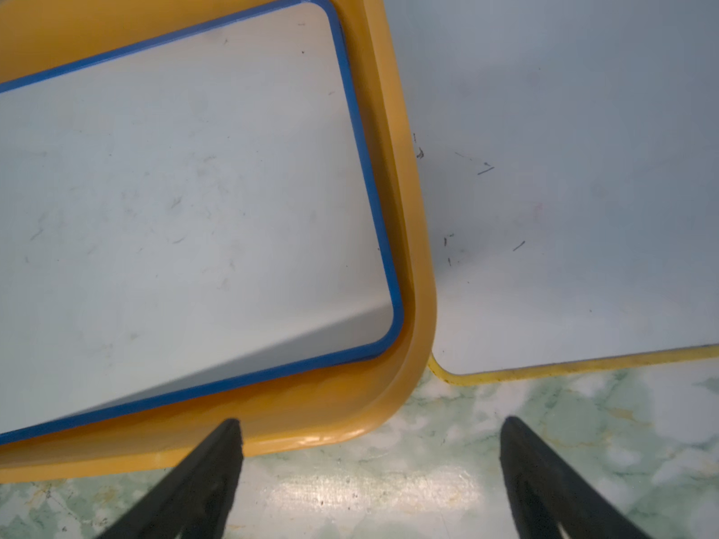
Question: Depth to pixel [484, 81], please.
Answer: Its depth is about 0.178 meters.

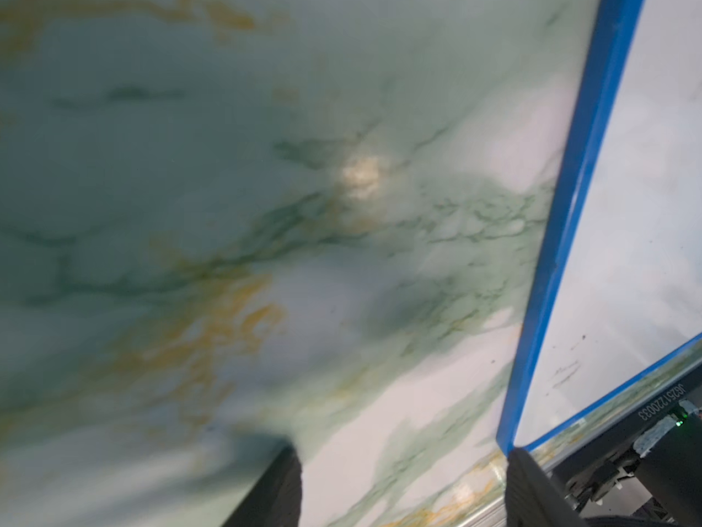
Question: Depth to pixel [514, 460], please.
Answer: Its depth is about 0.085 meters.

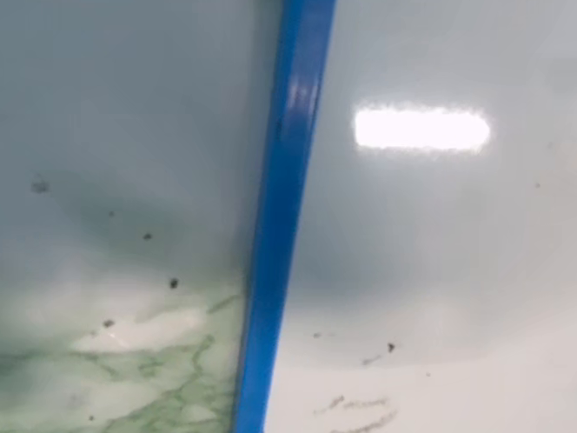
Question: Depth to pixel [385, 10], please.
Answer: Its depth is about 0.081 meters.

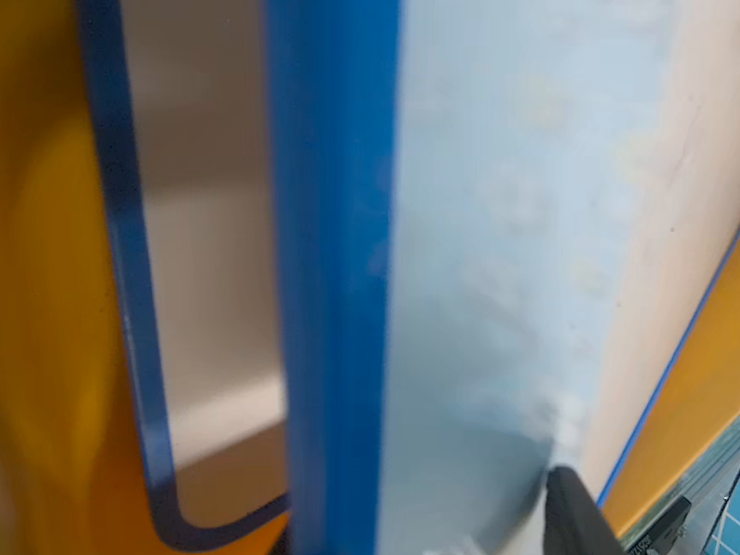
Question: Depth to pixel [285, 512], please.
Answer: Its depth is about 0.170 meters.

